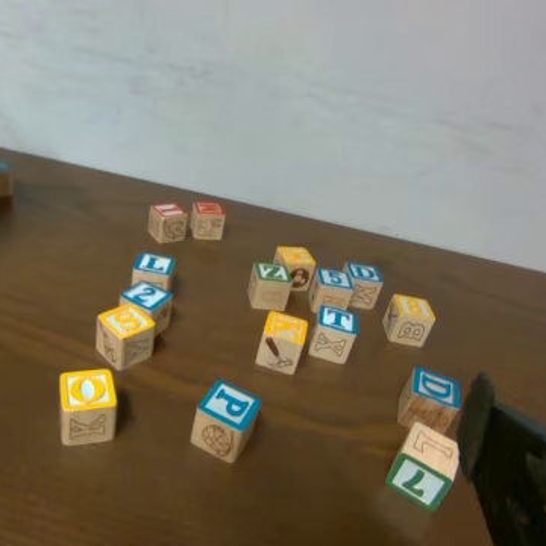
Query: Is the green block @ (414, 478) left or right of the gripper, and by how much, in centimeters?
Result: 11.8 to the right
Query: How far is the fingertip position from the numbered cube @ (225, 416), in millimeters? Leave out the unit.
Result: 189
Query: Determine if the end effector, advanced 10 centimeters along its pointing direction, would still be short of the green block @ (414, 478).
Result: Yep
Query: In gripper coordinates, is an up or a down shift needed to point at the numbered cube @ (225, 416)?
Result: down
